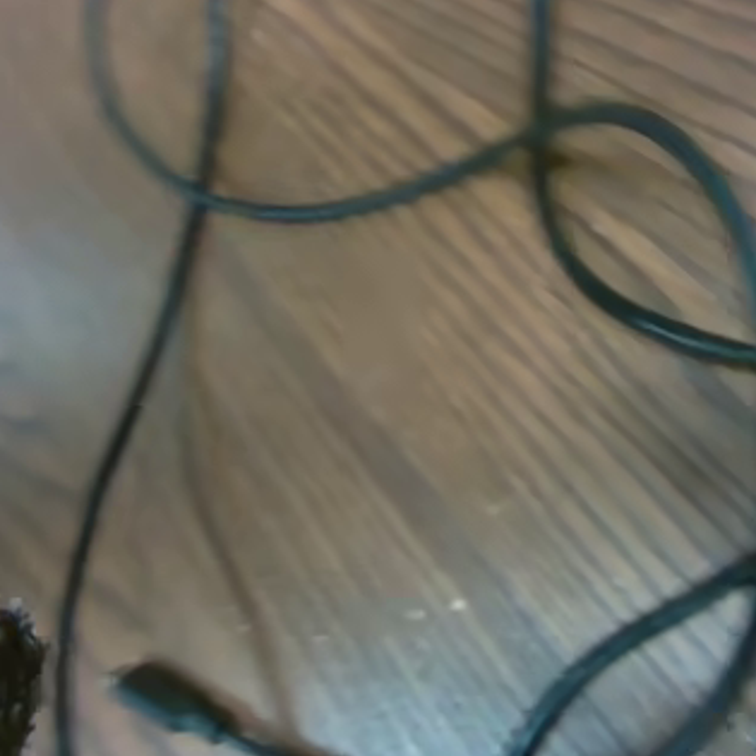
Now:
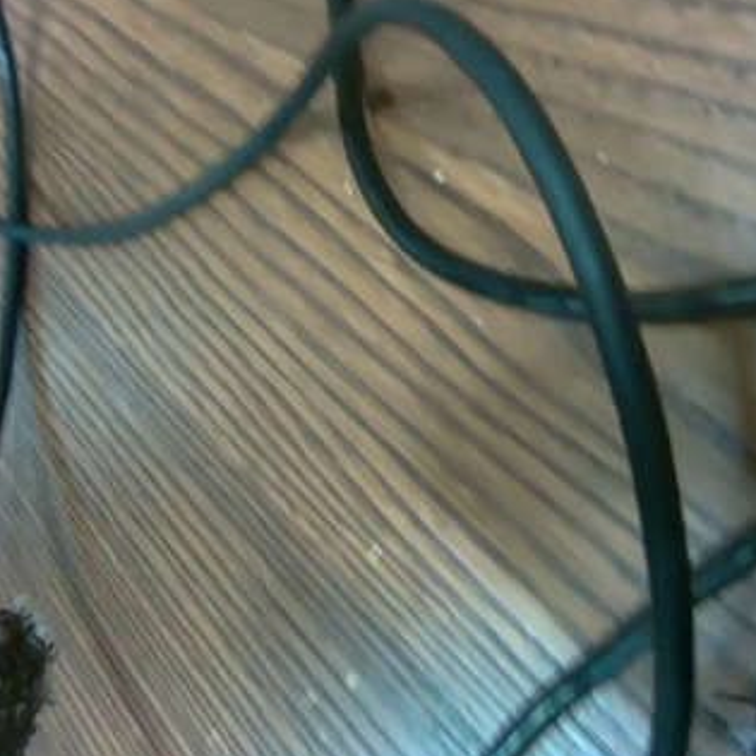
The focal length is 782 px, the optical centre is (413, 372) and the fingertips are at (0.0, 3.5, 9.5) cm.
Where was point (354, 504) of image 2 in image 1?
[484, 469]
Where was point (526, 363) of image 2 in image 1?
[648, 383]
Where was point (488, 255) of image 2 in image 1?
[635, 297]
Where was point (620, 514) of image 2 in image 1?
[703, 506]
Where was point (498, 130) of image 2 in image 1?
[655, 206]
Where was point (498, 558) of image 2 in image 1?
[599, 525]
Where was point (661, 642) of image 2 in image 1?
out of view
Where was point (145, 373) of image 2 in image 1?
[304, 337]
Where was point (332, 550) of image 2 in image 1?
[457, 503]
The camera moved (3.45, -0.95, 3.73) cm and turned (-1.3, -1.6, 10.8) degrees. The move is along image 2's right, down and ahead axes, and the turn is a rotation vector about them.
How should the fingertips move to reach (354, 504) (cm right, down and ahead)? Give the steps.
Match in image 1: (484, 469)
Lens distortion: small
Corrected for the turn = (484, 469) rotated by (1.3, 1.6, -10.8) degrees = (521, 434)
Disparity in x = 521 - 354 = 167 px
Pixels from centre = 521 - 413 = 108 px
Depth = (focal length * move right - pixels from centre * move ahead) / disparity = (782 * 3.45 - 108 * 3.73) / 167 = (2697.9 - 402.84) / 167 = 2295.06 / 167 = 13.7 cm
Right of the camera = (x - centre x) * depth / focal length = (354 - 413) * 13.7 / 782 = -1.0 cm
Down from the camera = (y - centre y) * depth / focal length = (504 - 372) * 13.7 / 782 = 2.3 cm
From the fingertips = (right, down, depth) - fingertips = (-1.0, 2.3, 13.7) - (0.0, 3.5, 9.5) = (-1.0, -1.2, 4.2) cm
Is that point where the fingertips would close? no
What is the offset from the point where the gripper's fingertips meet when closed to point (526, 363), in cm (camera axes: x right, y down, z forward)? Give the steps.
Match in image 1: (648, 383)
Lens distortion: small
Corrected for the turn = (648, 383) rotated by (1.3, 1.6, -10.8) degrees = (668, 319)
Disparity in x = 668 - 526 = 142 px
Pixels from centre = 668 - 413 = 255 px
Depth = (focal length * move right - pixels from centre * move ahead) / disparity = (782 * 3.45 - 255 * 3.73) / 142 = (2697.9 - 951.15) / 142 = 1746.75 / 142 = 12.3 cm
Right of the camera = (x - centre x) * depth / focal length = (526 - 413) * 12.3 / 782 = 1.8 cm
Down from the camera = (y - centre y) * depth / focal length = (363 - 372) * 12.3 / 782 = -0.1 cm
From the fingertips = (right, down, depth) - fingertips = (1.8, -0.1, 12.3) - (0.0, 3.5, 9.5) = (1.8, -3.6, 2.8) cm
Is that point where the fingertips would close? no
